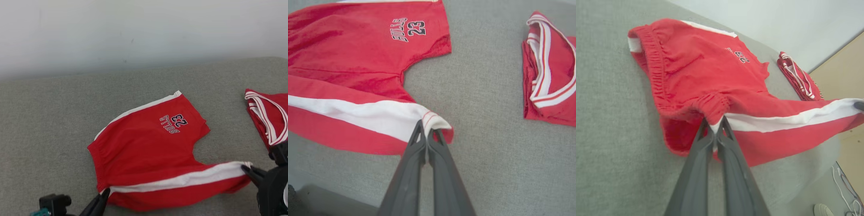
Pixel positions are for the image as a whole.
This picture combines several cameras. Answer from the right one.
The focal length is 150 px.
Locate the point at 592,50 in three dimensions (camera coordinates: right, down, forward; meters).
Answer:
(-0.151, -0.069, 0.159)

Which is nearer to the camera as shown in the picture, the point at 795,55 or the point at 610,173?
the point at 610,173

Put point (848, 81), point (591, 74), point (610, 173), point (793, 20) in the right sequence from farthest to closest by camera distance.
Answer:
point (848, 81), point (793, 20), point (591, 74), point (610, 173)

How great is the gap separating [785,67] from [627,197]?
0.50 metres

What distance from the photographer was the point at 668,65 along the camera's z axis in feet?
0.60

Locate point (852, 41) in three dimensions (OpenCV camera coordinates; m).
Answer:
(1.103, -0.556, 1.260)

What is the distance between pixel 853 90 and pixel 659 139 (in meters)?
1.64

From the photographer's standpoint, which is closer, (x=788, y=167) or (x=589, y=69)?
(x=589, y=69)

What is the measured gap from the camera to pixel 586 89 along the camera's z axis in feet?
0.44

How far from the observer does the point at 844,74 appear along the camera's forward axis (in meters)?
1.31

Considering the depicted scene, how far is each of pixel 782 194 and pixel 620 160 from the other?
0.766ft

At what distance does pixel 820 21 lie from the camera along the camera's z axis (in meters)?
0.90

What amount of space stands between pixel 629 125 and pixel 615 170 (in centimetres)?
4.4

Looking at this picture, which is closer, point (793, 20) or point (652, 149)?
point (652, 149)

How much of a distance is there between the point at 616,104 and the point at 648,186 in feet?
0.29

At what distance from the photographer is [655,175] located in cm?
13.6

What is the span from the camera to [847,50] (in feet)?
4.26

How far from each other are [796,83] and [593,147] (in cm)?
48.9

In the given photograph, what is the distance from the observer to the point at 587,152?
0.364ft

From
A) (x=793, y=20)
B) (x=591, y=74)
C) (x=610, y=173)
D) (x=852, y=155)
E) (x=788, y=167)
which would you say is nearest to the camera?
(x=610, y=173)

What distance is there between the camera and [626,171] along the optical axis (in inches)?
4.81

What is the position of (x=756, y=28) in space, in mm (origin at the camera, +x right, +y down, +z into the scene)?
(184, -397, 758)

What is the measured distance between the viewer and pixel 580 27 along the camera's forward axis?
16.8 cm
